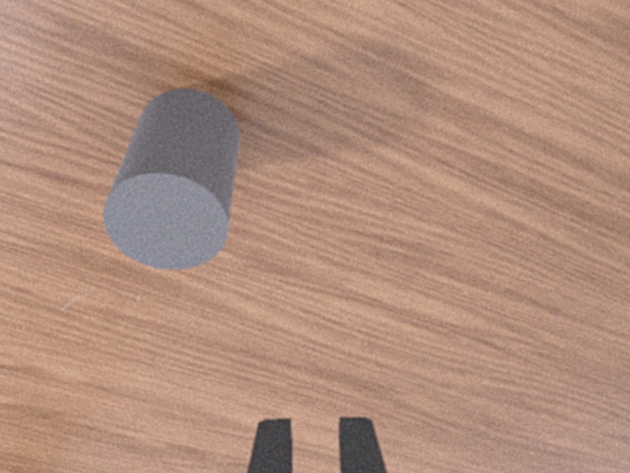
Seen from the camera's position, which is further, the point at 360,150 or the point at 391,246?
the point at 391,246

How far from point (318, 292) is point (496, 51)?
0.16 m

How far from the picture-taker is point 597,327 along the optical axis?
364 mm

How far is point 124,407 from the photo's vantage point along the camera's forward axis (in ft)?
1.32

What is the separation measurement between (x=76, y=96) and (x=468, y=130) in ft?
0.57

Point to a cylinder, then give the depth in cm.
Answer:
[175, 182], 20.7 cm

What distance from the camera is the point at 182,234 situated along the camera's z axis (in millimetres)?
222

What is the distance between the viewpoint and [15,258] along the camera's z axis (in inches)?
12.35

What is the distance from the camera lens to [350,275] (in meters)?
0.33

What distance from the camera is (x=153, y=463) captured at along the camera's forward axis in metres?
0.45

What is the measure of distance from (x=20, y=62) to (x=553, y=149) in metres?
0.24

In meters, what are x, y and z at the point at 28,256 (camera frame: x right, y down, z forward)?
(-0.152, 0.011, 0.313)

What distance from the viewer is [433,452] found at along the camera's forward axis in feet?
1.47

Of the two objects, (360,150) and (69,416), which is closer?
(360,150)

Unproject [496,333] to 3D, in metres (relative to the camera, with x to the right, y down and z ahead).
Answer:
(0.109, 0.059, 0.365)

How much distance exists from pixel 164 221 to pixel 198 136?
36mm

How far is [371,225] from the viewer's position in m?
0.31
